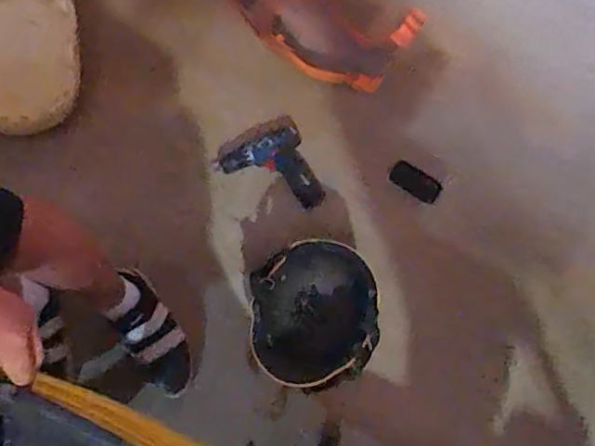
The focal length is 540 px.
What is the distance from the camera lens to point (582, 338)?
1.072 meters

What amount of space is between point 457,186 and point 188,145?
0.595 metres

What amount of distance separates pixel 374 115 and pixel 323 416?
657mm

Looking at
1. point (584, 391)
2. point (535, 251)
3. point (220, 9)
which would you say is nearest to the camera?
point (584, 391)

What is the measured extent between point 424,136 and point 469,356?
477mm

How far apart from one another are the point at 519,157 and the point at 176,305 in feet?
2.583

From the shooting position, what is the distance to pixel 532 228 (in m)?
1.157

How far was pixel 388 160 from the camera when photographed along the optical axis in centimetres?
121.1

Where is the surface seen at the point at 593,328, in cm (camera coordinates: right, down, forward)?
(58.5, 20.9, 107.5)

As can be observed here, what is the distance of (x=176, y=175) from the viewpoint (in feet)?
3.864

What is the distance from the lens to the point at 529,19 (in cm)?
133.4

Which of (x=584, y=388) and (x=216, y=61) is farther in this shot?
(x=216, y=61)

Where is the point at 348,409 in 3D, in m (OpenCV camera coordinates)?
(0.100, 0.365, 1.065)

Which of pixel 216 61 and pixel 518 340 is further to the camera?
pixel 216 61

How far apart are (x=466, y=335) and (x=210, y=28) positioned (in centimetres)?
92.6

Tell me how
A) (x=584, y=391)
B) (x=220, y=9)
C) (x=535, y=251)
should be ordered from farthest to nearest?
(x=220, y=9)
(x=535, y=251)
(x=584, y=391)

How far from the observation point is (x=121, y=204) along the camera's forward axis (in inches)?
44.94

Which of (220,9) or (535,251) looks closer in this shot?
(535,251)

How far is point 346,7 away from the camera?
1.182 m

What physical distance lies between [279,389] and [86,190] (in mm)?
568

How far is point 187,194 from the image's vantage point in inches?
45.68

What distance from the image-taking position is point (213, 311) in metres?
1.086

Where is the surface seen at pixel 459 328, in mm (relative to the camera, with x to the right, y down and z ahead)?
(335, 220, 1129)
